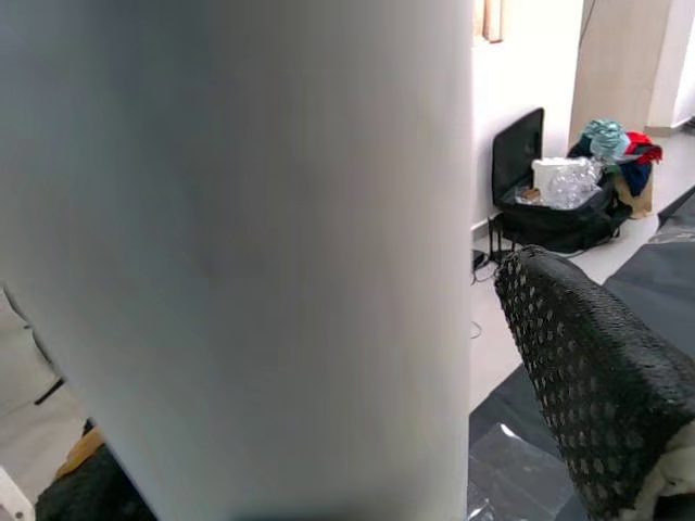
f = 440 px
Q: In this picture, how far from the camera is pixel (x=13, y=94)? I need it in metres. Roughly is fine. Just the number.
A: 0.06
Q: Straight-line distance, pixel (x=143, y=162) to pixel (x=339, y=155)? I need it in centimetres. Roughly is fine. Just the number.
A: 3
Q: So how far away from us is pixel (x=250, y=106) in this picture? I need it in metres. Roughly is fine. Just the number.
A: 0.06
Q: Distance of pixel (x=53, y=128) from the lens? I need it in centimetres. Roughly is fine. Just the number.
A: 6
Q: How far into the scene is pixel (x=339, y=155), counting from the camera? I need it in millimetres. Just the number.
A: 59
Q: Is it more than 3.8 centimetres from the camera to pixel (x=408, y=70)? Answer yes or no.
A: yes
